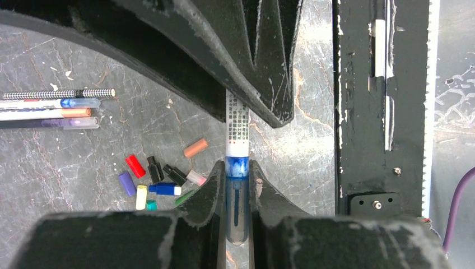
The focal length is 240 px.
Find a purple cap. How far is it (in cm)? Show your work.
Position in the image: (124, 176)
Edge pixels: (122, 173), (133, 194)
Size in pixels = √((133 - 122)² + (194 - 173)²) = 24 px
Real size ≈ 3.1 cm
Distance from the camera = focal length · real size / size in pixels = 240 · 3.1 / 24 = 31.0 cm
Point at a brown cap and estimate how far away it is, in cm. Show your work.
Position in the image: (68, 112)
Edge pixels: (61, 113), (90, 112)
Size in pixels = √((90 - 61)² + (113 - 112)²) = 29 px
Real size ≈ 3.4 cm
Distance from the camera = focal length · real size / size in pixels = 240 · 3.4 / 29 = 28.1 cm
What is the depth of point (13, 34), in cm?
28.6
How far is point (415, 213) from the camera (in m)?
0.336
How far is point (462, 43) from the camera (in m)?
0.305
